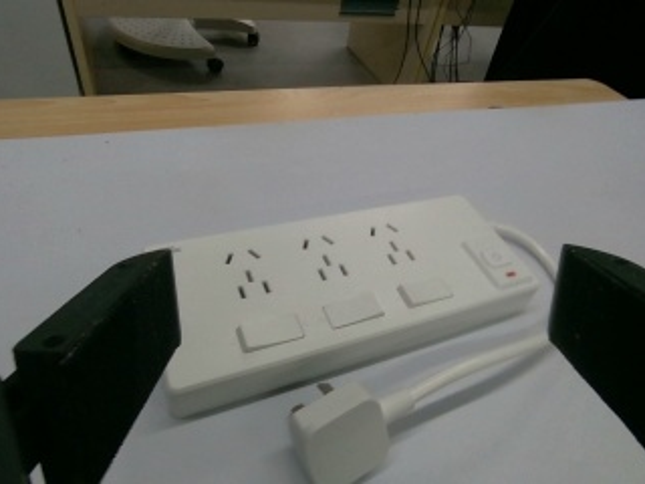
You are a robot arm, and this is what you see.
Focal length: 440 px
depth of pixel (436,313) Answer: 23.1 cm
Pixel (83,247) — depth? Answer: 25.3 cm
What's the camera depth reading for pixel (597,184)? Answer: 39.9 cm
